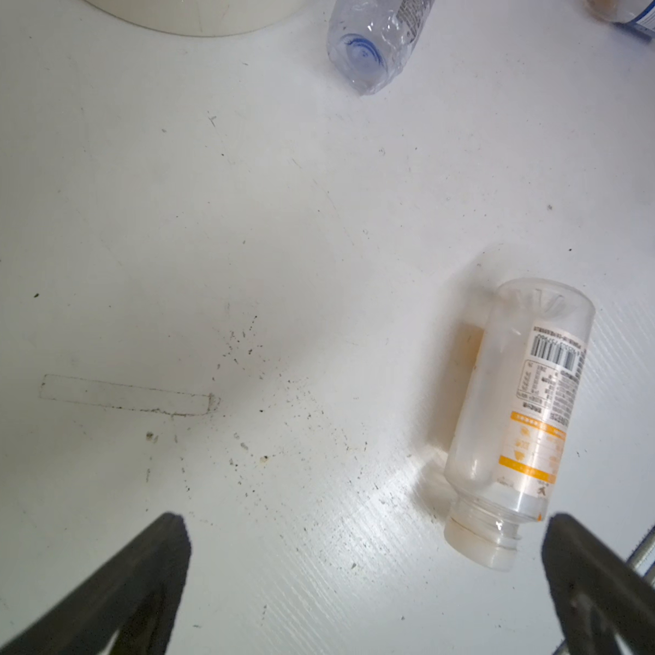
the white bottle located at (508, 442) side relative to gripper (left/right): right
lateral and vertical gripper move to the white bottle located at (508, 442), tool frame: right: 7.2 cm, then down: 4.6 cm
